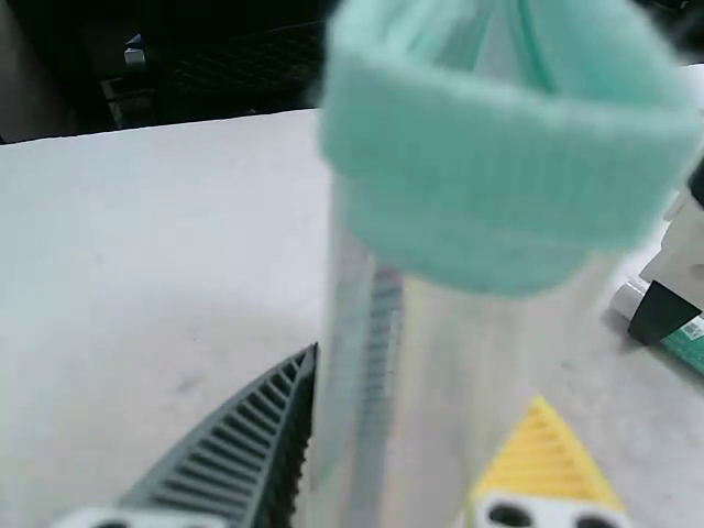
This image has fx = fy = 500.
Can you tell me whether the point at (176, 229) or the point at (182, 120) is closer to the camera?
The point at (176, 229)

How far does the camera sit from the point at (161, 364), in inches?
10.7 inches

closest to cam between the point at (243, 267) and the point at (183, 196)?
The point at (243, 267)

Please tell me the depth of the point at (251, 217) as seen from the camera. Use inches.
14.1 inches

